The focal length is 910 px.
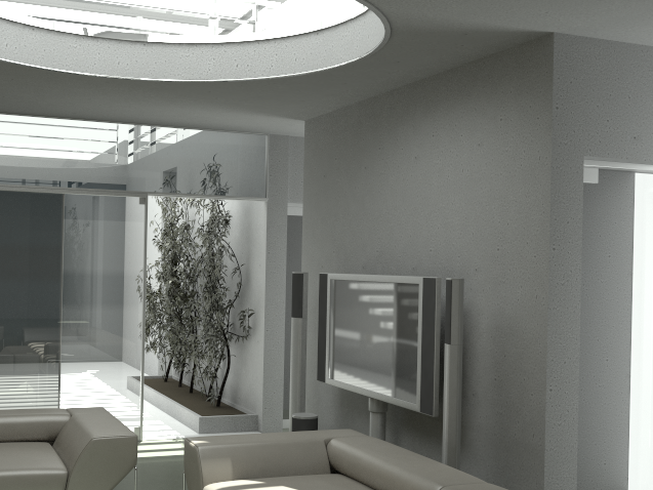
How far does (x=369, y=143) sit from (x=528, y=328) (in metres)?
2.17

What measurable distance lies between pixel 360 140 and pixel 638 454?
111 inches

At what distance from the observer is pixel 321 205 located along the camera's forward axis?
23.3 ft

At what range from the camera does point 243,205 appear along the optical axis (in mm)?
8775

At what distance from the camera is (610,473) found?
491 centimetres

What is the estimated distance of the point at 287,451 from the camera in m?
4.82

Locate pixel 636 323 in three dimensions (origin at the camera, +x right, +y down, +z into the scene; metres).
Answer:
(1.68, 0.43, 4.99)

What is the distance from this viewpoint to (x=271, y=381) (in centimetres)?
818

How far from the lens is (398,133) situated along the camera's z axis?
5997 mm

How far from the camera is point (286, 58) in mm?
5663

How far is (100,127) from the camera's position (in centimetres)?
758

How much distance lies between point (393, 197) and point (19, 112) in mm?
3225

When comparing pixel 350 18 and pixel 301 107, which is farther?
pixel 301 107

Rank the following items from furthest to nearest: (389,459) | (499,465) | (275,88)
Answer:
(275,88), (499,465), (389,459)

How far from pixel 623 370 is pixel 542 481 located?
84 centimetres

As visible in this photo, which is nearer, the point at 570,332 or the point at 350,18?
the point at 570,332

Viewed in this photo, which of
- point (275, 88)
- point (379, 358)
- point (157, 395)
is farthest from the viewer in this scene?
point (157, 395)

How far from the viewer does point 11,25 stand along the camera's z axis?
17.6 feet

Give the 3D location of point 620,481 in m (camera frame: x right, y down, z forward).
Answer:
(1.58, 1.27, 4.94)

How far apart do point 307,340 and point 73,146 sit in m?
2.52

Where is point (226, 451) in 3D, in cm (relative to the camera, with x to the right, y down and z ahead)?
(-52, 108, 470)

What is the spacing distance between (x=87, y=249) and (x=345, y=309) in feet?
8.34

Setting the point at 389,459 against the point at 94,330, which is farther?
the point at 94,330
